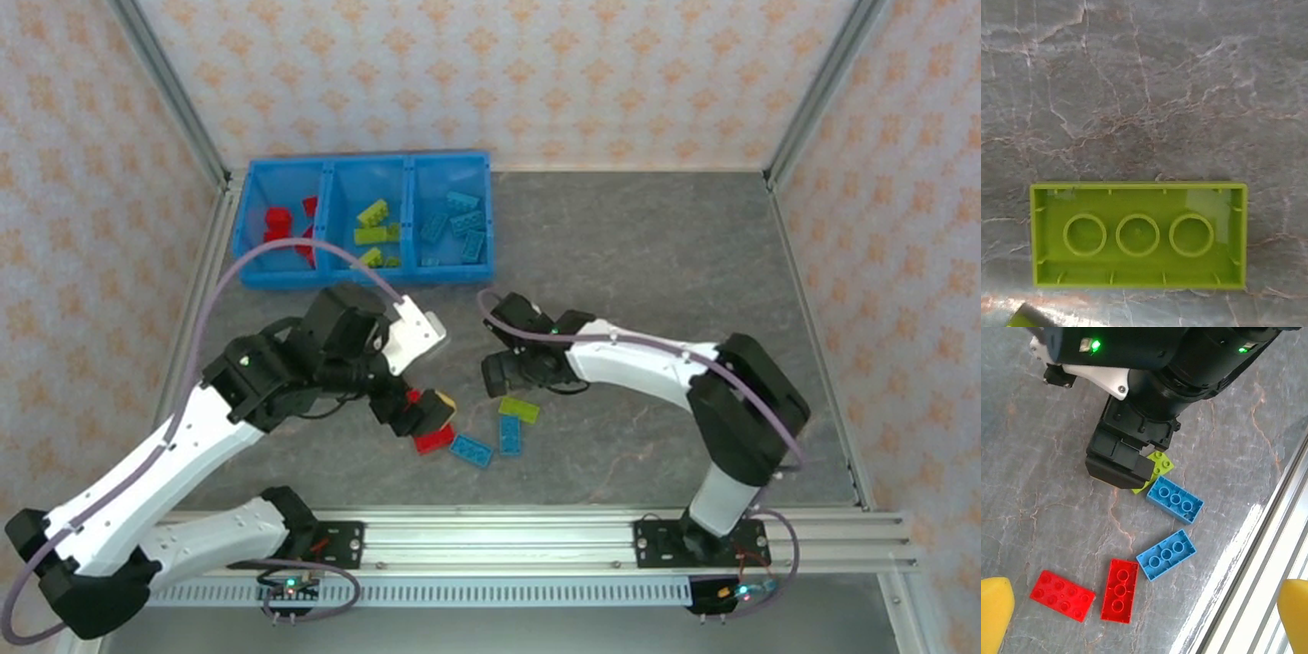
* **distance from fingertips to the lime green brick at (1139, 234):** 0.03 m
